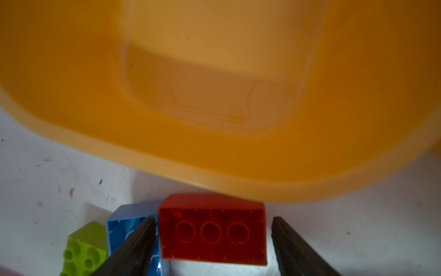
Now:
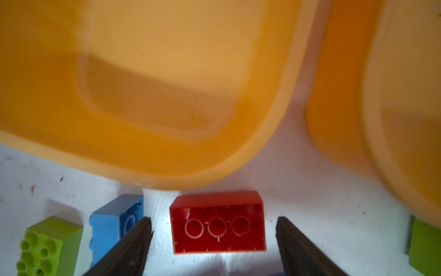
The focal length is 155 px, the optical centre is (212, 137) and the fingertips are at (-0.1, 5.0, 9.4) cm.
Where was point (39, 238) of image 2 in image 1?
[81, 247]
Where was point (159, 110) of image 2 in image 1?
[209, 101]
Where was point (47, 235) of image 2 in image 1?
[90, 244]
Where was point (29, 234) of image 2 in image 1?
[72, 242]
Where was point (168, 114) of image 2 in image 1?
[219, 106]
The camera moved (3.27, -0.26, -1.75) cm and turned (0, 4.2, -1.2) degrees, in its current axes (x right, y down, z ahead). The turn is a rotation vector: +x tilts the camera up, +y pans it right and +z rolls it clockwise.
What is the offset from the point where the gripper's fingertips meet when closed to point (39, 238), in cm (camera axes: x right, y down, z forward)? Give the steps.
Match in image 1: (81, 247)
Lens distortion: small
Without the rotation = (81, 247) rotated by (0, -4.2, 1.2) degrees = (58, 252)
Parallax in x = 58 - 39 = 19 px
Pixels from centre = 58 - 212 = -154 px
Depth = (focal length * move right - pixels from centre * move ahead) / parallax = (155 * 3.27 - (-154) * (-1.75)) / 19 = (506.85 - 269.5) / 19 = 237.35 / 19 = 12.5 cm
Right of the camera ≈ -14.0 cm
Down from the camera ≈ 7.7 cm
Offset = (right, down, depth) - fingertips = (-14.0, 7.7, 12.5) - (-0.1, 5.0, 9.4) = (-13.9, 2.7, 3.1) cm
If I closed now, would that point be between the fingertips? no
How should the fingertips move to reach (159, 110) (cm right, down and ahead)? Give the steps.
Match in image 1: (209, 101)
Lens distortion: small
Without the rotation = (209, 101) rotated by (0, -4.2, 1.2) degrees = (198, 101)
Parallax in x = 198 - 159 = 39 px
Pixels from centre = 198 - 212 = -14 px
Depth = (focal length * move right - pixels from centre * move ahead) / parallax = (155 * 3.27 - (-14) * (-1.75)) / 39 = (506.85 - 24.5) / 39 = 482.35 / 39 = 12.4 cm
Right of the camera ≈ -4.2 cm
Down from the camera ≈ -2.0 cm
Offset = (right, down, depth) - fingertips = (-4.2, -2.0, 12.4) - (-0.1, 5.0, 9.4) = (-4.1, -7.0, 3.0) cm
If I closed now, would that point be between the fingertips? no
